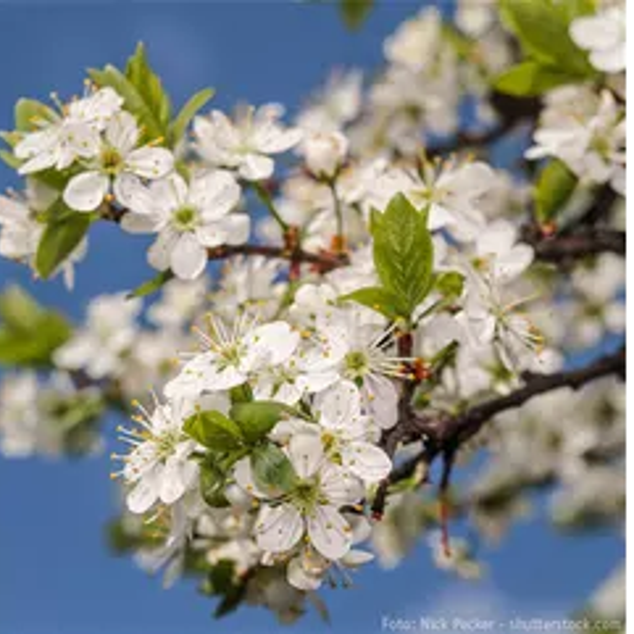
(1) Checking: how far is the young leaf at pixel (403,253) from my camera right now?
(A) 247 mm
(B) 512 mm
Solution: (B) 512 mm
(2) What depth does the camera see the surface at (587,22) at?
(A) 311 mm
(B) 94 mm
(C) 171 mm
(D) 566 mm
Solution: (D) 566 mm
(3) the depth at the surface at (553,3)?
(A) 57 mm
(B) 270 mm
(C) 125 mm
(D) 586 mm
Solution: (D) 586 mm
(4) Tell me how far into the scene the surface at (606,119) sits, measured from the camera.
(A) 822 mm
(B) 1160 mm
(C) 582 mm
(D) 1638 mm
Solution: (C) 582 mm
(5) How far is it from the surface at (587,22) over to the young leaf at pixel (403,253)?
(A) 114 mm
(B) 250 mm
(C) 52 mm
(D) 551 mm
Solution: (A) 114 mm
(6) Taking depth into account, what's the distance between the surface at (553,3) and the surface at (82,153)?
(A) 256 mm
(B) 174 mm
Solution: (B) 174 mm
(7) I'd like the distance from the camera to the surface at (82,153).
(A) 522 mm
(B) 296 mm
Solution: (A) 522 mm
